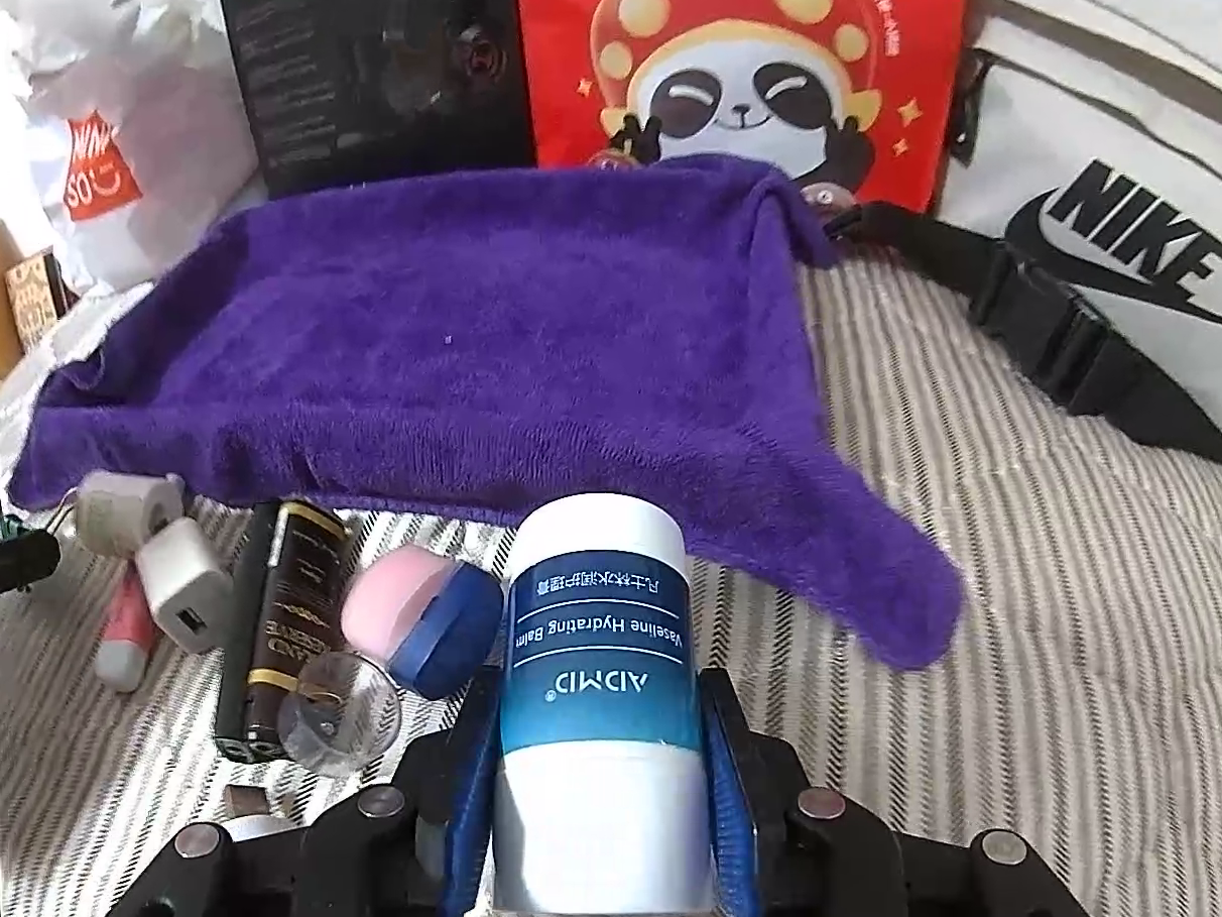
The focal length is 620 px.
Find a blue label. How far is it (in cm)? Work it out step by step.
Location: (597, 625)
Opposite edges: (506, 652), (690, 650)
Size in the image = sqrt((690 - 506)**2 + (652 - 650)**2) = 184 px
True size ~ 3.0 cm
Distance from the camera = focal length * true size / size in the image = 620 * 3.0 / 184 = 10.1 cm
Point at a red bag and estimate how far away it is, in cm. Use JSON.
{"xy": [726, 29], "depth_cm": 22.9}
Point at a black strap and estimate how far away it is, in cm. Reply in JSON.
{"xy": [1062, 343], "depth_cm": 19.8}
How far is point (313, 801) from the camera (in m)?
0.132
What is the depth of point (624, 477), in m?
0.156
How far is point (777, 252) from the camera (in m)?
0.219
